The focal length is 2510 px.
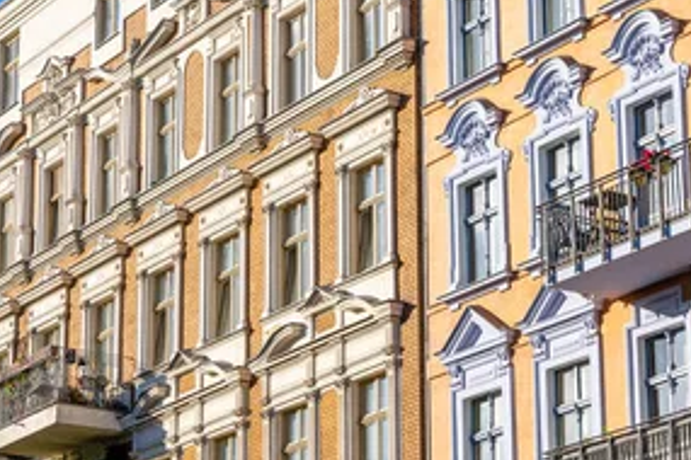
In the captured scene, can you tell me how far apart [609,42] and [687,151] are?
3.32 meters

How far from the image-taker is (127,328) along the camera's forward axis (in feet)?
147

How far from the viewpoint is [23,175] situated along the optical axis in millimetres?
49577

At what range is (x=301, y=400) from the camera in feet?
130

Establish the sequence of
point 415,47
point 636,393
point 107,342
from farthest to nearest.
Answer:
point 107,342
point 415,47
point 636,393

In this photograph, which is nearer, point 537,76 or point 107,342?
point 537,76

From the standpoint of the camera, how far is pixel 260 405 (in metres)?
40.5

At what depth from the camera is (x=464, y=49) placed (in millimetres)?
37641

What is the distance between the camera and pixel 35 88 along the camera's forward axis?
50.1m

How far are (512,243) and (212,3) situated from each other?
1087cm

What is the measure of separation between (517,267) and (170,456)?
9.70m

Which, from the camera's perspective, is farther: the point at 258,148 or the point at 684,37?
the point at 258,148

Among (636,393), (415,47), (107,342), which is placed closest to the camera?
(636,393)

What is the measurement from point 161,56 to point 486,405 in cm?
1249

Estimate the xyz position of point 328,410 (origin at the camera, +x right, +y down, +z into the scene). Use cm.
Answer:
(-26, 280, 3889)

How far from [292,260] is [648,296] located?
9490 mm

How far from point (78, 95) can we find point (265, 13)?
6.66 m

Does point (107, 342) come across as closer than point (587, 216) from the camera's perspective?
No

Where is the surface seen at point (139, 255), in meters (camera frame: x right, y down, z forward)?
(-3.69, 0.46, 44.92)

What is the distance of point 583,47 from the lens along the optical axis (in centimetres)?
3507

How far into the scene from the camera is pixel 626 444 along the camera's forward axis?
103ft

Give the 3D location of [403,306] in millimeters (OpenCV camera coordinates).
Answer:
(869, 1141, 37425)

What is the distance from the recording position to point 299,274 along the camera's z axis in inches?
1596
